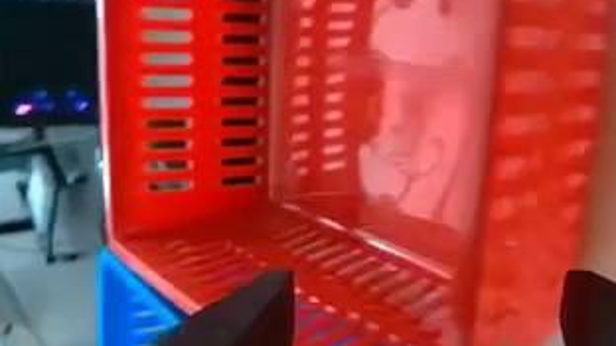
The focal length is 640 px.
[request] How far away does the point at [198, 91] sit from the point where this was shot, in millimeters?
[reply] 215 mm from the camera.
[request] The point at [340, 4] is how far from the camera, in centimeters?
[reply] The point at [340, 4] sits about 19.8 cm away.
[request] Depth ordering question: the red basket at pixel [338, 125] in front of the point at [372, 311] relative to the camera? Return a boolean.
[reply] false
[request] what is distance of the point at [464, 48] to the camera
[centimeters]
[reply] Close to 16.2 cm.
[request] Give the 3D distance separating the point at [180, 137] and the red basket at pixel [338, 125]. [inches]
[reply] It comes to 2.1 in.
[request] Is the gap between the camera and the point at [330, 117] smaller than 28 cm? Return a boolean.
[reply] true
